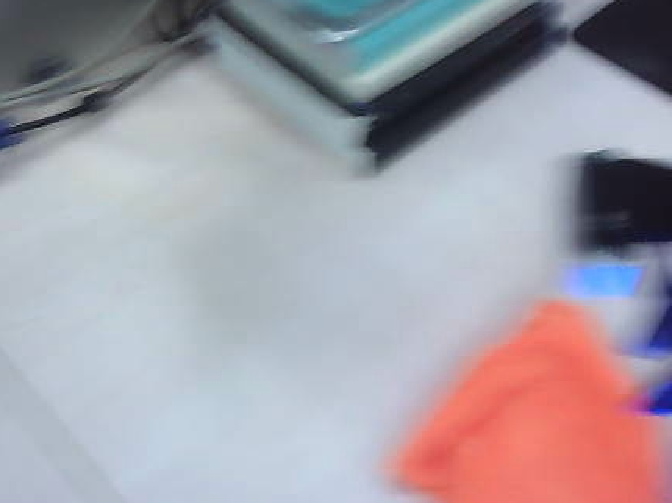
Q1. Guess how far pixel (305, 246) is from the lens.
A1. The depth is 57.5 centimetres.

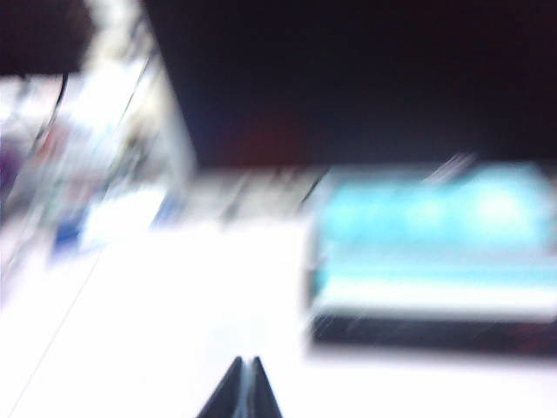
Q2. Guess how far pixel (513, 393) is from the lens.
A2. The depth is 38.2 centimetres.

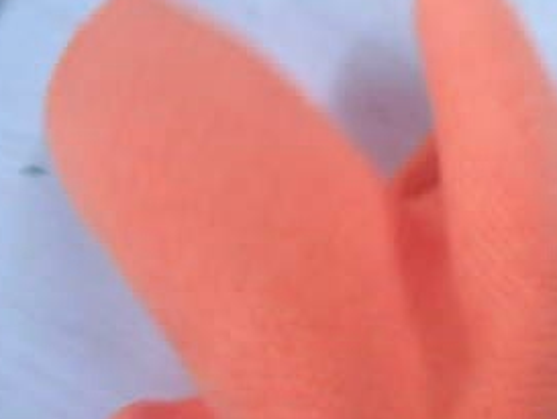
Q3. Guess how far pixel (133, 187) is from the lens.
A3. The depth is 17.3 centimetres.

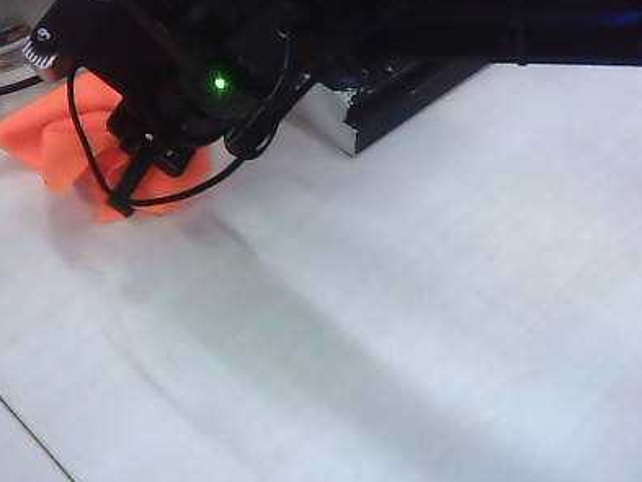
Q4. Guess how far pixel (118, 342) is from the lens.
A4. The depth is 49.4 centimetres.

